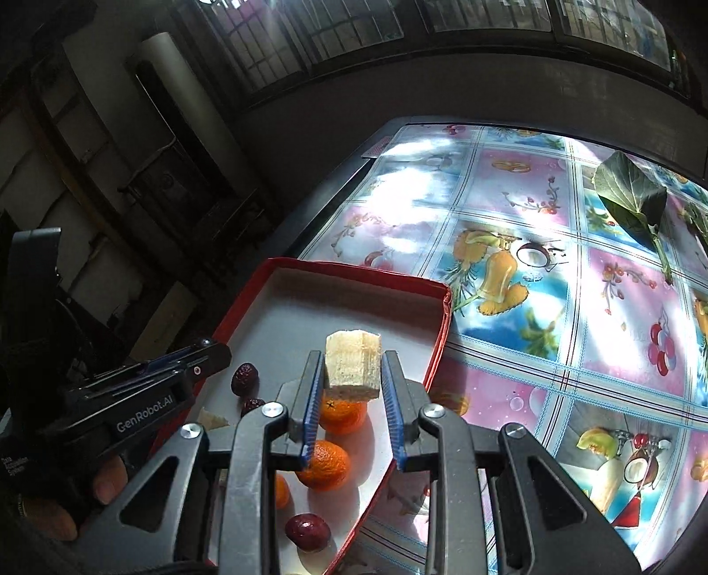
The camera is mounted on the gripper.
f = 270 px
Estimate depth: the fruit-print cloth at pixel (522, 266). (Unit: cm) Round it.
20cm from the camera.
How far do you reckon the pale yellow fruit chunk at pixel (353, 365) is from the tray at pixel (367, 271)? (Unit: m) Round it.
Straight line: 0.12m.
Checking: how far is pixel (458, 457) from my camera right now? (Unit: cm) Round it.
Roughly 6cm.
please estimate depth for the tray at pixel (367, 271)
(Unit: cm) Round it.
It's about 23cm away.
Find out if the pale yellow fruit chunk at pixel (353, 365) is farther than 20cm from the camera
No.
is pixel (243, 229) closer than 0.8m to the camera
No.
